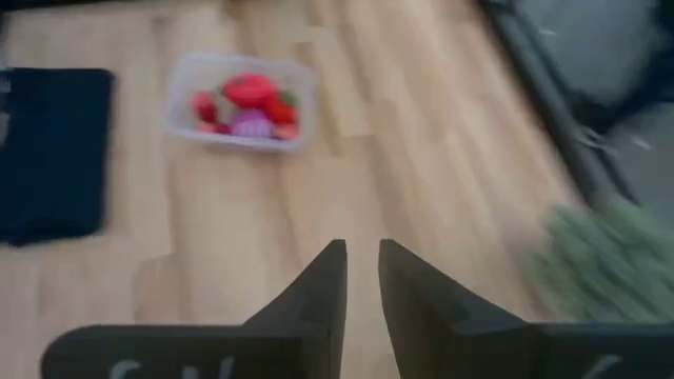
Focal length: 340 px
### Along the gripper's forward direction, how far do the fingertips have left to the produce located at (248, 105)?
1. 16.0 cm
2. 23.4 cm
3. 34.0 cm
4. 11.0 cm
3. 34.0 cm

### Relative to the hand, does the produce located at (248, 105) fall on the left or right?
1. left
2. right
1. left

